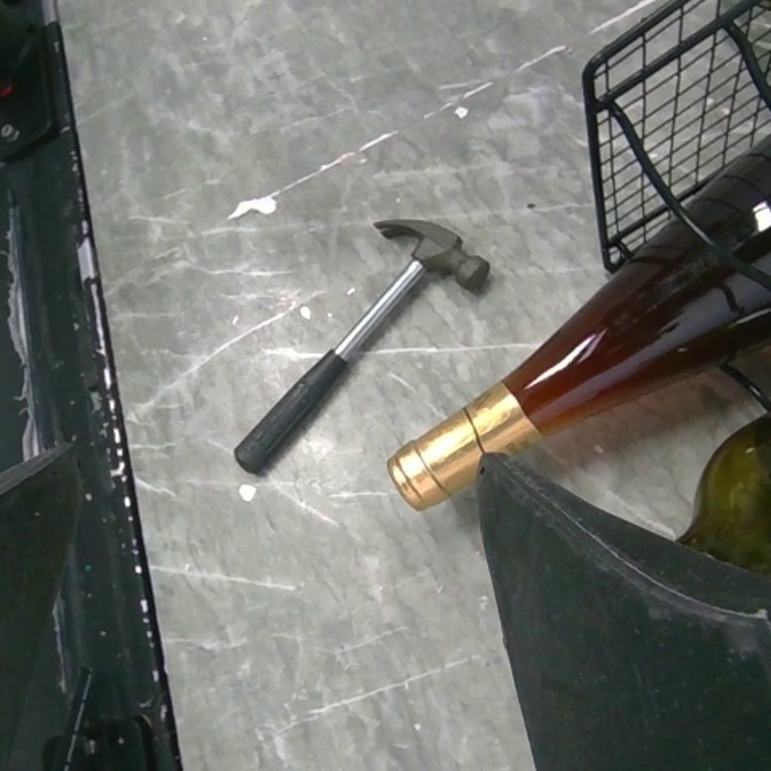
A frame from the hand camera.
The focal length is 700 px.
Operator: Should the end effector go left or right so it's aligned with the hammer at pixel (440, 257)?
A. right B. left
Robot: A. right
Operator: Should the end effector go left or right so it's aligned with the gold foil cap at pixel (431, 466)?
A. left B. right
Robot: B. right
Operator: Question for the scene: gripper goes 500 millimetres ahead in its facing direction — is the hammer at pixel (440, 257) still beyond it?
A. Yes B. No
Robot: B. No
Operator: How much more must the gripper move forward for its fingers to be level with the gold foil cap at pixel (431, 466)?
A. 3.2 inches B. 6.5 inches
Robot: A. 3.2 inches
